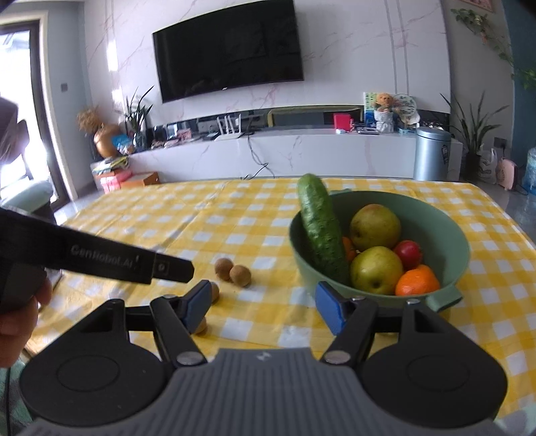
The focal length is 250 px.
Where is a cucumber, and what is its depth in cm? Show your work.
Pixel: (321, 234)
Endpoints: (306, 236), (339, 226)
Size in pixels = √((339 − 306)² + (236 − 226)²) = 34 px
Real size ≈ 3.6 cm
Distance = focal length × real size ÷ size in pixels = 250 × 3.6 ÷ 34 = 26.5 cm
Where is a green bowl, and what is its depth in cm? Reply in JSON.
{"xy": [459, 248], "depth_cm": 20.6}
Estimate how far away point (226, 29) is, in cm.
145.6
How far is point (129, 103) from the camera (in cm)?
199.8
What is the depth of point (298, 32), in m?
1.457
